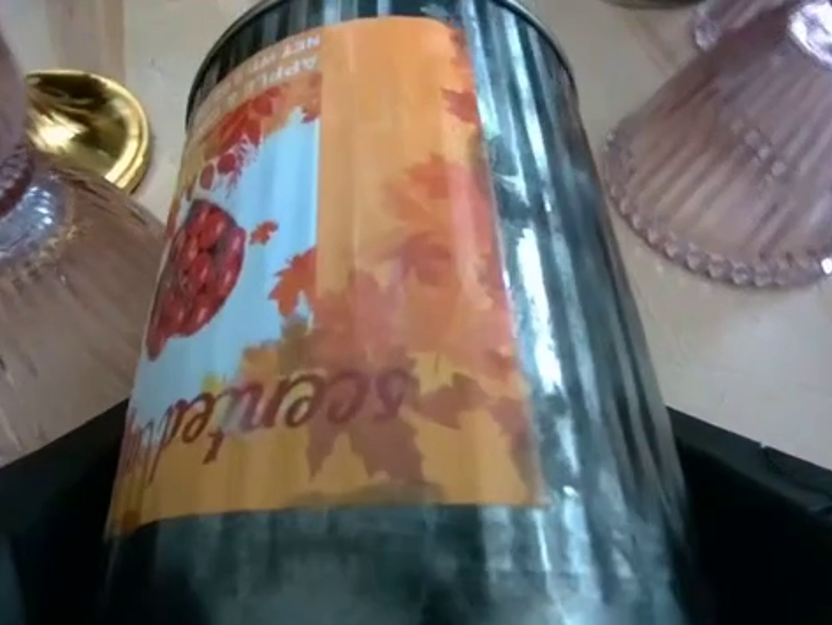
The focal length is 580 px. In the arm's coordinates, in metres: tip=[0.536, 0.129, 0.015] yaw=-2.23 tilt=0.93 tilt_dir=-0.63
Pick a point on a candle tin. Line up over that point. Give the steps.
Candle tin: pixel (380, 282)
Going straight down, the gripper lands at: (389, 411)
Gap right in the picture ≈ -0.003 m
Gap up in the picture ≈ -0.004 m
Picture right, in the arm's axes = (cos(yaw), sin(yaw)) = (cos(-2.23), sin(-2.23)) = (-0.612, -0.790)
Picture up, in the arm's axes = (-sin(yaw), cos(yaw)) = (0.790, -0.612)
Move = gap right * picture right + gap up * picture up = -0.003 * (-0.612, -0.790) + (-0.004) * (0.790, -0.612) = (-0.001, 0.005) m
Goal = tip + move = (0.536, 0.129) + (-0.001, 0.005) = (0.535, 0.134) m
Length of the move = sqrt((-0.001)^2 + 0.005^2) = 0.005 m
Lined up to begin with (within 0.02 m)? 0.005 < 0.02, so yes
